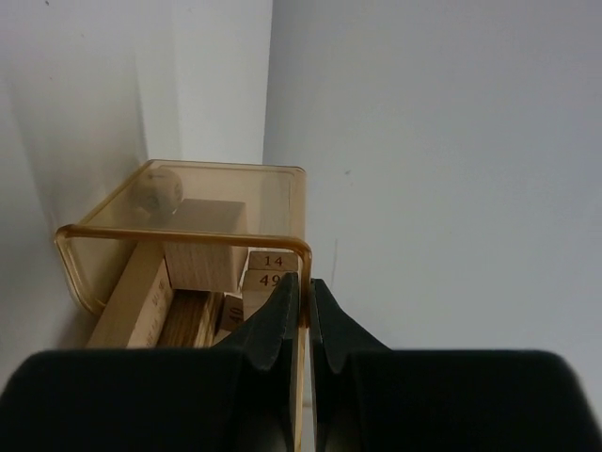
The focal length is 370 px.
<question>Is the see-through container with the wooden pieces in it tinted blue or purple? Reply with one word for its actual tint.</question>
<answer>Amber</answer>
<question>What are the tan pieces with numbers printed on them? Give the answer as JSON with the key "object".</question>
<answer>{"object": "wooden blocks"}</answer>
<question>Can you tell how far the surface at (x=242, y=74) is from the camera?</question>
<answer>Estimated at 341mm.</answer>
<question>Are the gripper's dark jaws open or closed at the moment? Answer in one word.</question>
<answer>Closed</answer>
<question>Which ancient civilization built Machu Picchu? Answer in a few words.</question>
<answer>The Inca civilization</answer>
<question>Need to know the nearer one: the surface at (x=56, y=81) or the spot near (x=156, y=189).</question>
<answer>The closer one is the surface at (x=56, y=81).</answer>
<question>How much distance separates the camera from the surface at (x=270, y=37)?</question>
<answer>Approximately 512mm.</answer>
